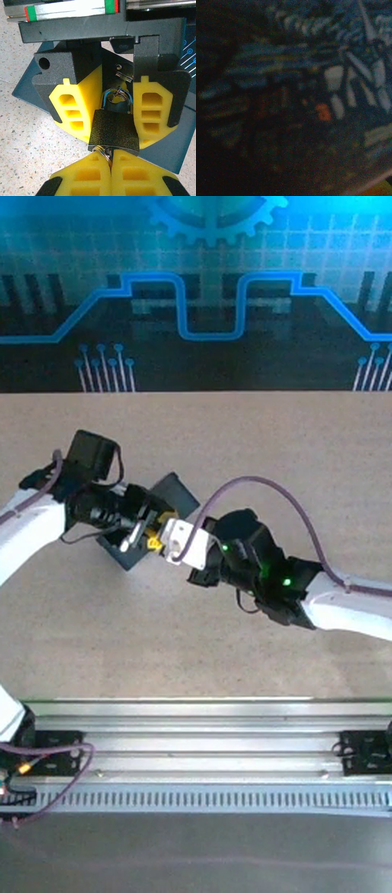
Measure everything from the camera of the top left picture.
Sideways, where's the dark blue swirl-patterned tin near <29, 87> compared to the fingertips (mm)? Left by 72 millimeters.
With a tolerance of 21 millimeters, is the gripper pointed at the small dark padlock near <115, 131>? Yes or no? Yes.
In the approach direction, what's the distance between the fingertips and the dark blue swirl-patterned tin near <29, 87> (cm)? 6.2 centimeters.
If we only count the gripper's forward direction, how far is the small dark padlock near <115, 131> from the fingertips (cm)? 1.4 centimeters.
